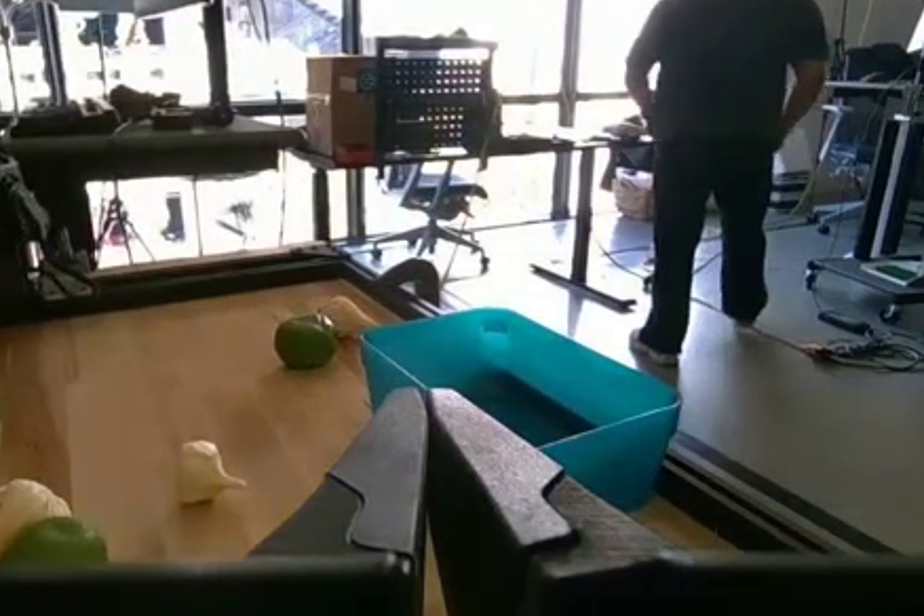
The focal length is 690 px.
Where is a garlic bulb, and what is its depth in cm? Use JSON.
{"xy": [203, 479], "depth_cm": 39.5}
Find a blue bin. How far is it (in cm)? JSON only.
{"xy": [583, 406], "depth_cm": 45.3}
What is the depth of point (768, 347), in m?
2.762
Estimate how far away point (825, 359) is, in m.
2.619
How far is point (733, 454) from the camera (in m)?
1.998
